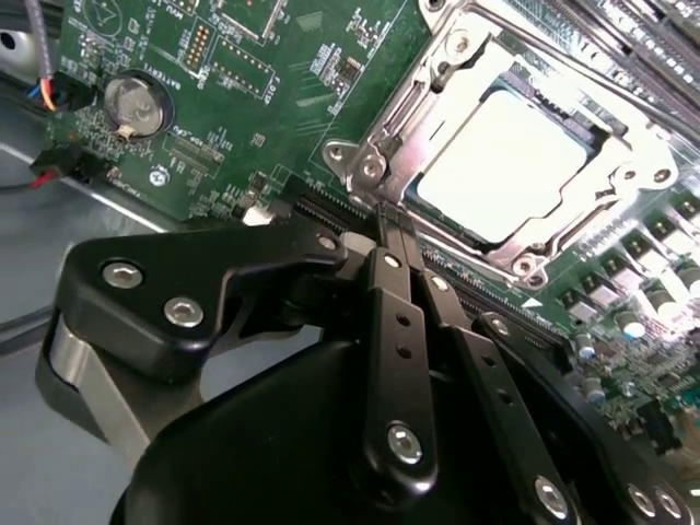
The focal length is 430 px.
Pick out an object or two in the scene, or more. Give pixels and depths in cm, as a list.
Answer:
- pale silver cpu [509, 164]: 13.8 cm
- silvery cpu cover [407, 107]: 13.3 cm

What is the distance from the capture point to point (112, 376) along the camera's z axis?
0.068 meters

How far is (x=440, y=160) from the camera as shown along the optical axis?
0.462 feet

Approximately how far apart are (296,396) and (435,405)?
29mm

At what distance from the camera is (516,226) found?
0.152 meters

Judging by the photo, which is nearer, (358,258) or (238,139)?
(358,258)

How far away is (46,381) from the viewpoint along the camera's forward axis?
0.078 meters

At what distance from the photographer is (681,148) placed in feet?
0.446

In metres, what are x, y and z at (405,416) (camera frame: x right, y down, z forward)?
(0.009, 0.025, 0.069)

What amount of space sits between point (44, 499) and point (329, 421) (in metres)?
0.079

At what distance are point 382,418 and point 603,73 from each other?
120 millimetres

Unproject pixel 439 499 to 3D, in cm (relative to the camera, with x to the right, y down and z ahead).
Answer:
(1.4, 3.6, 6.5)

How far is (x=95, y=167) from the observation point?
0.532ft

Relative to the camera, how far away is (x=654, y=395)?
20.6 cm

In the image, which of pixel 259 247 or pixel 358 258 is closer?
pixel 259 247

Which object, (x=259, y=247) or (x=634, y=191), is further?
(x=634, y=191)

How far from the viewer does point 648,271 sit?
15.9 cm

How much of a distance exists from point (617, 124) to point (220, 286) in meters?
0.127
